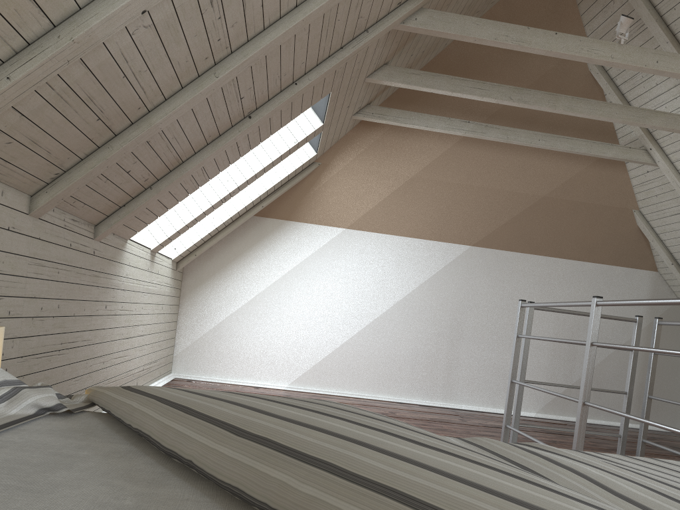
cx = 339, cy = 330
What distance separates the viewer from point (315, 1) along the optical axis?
1.79m

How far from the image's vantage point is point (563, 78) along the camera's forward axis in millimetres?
3847

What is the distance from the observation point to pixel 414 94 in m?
3.90

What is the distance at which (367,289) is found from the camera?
4.55 metres

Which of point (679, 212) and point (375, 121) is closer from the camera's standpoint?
point (375, 121)

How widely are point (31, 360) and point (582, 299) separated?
4.12 m

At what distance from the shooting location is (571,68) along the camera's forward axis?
12.5 ft

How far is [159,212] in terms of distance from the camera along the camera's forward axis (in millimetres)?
2746

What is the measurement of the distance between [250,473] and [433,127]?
3.63 m

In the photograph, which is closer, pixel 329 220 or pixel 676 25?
pixel 676 25

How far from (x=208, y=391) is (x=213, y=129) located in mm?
1783

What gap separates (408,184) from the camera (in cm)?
430

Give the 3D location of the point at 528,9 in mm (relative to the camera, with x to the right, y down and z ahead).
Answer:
(1160, -1979, 3597)

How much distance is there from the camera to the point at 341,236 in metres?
4.52

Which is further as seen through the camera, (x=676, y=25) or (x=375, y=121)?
(x=375, y=121)

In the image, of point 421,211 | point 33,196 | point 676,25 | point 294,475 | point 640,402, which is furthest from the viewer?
point 640,402

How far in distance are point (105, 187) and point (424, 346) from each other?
9.94 feet

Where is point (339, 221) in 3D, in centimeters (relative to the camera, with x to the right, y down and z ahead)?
(0, -84, 448)

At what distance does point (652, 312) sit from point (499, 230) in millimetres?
1488

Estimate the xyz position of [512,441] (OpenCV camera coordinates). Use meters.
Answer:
(0.97, 0.62, 3.28)

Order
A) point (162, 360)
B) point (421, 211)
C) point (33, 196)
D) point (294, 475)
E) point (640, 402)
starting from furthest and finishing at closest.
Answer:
point (640, 402) → point (421, 211) → point (162, 360) → point (33, 196) → point (294, 475)

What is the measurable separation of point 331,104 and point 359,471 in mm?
2979

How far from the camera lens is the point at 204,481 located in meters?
0.52
